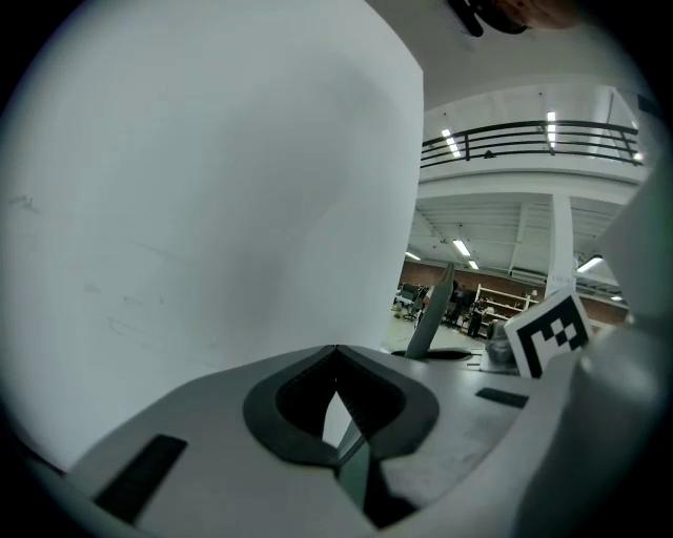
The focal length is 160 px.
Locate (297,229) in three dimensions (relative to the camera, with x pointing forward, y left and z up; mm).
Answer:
(228, 56, 59)

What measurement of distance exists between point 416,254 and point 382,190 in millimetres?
6526

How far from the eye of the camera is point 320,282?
272mm

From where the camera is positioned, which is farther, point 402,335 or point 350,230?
point 402,335

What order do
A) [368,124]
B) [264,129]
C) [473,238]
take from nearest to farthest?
[264,129] < [368,124] < [473,238]

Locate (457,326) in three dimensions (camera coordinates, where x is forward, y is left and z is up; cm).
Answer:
(546.8, -516.8, -241.1)

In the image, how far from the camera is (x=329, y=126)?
0.21 metres

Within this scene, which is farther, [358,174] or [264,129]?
[358,174]

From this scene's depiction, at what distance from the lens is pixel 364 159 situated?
26.7cm

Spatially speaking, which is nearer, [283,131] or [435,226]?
[283,131]

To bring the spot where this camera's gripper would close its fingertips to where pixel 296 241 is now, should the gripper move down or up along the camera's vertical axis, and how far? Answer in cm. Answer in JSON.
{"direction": "up", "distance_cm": 9.5}

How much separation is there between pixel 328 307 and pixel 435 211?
11.660 ft

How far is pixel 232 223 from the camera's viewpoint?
173mm

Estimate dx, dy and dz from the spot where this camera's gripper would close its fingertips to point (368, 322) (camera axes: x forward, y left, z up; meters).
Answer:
(0.265, -0.075, -0.078)

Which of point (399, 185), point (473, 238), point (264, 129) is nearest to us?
point (264, 129)

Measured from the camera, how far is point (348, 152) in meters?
0.24

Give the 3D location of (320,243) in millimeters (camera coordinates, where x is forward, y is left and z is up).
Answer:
(256, 24, 42)

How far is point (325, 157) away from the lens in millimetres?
221

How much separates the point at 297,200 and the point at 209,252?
5.39 inches

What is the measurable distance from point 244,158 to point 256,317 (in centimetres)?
22.0

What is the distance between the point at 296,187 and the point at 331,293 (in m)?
0.19

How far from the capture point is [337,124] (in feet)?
0.71

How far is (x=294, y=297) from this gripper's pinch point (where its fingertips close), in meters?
0.16

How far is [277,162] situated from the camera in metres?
0.18

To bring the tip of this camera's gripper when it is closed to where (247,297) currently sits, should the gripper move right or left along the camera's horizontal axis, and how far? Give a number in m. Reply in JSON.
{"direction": "left", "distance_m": 0.131}

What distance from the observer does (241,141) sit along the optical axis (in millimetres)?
148

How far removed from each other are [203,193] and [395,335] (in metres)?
4.17
